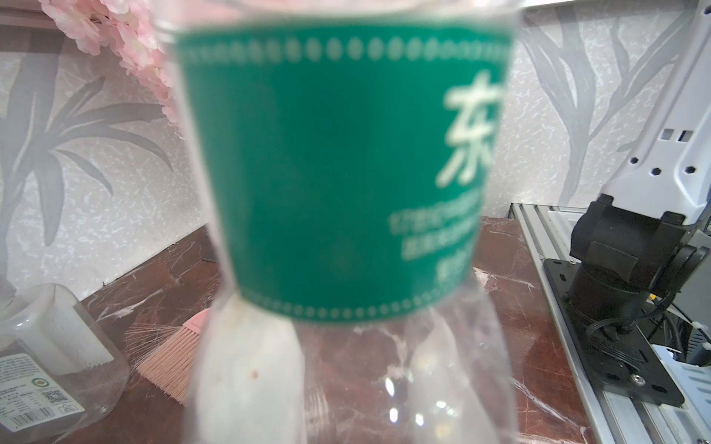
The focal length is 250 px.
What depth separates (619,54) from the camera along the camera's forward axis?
1.422 ft

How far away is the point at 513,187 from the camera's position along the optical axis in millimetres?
587

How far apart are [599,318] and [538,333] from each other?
0.067m

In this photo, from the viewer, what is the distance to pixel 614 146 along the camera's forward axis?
49.3cm

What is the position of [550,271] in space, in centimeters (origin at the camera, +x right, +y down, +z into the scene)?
(30.6, 7.3, 38.7)

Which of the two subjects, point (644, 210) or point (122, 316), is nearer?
point (644, 210)

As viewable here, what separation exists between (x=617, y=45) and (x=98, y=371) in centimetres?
86.6

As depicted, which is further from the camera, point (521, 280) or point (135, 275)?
point (135, 275)

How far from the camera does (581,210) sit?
555 millimetres

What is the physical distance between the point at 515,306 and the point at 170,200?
717mm

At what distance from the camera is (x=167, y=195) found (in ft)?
1.896

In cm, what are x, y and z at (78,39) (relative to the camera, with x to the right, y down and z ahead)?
(-34.4, -21.3, 30.9)

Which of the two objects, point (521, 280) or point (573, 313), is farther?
point (521, 280)

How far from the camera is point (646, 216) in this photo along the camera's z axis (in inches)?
9.20

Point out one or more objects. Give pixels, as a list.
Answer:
- held bottle (338, 172)

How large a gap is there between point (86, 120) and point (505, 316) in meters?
0.744

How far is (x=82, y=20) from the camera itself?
0.292 meters

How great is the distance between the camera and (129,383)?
293mm
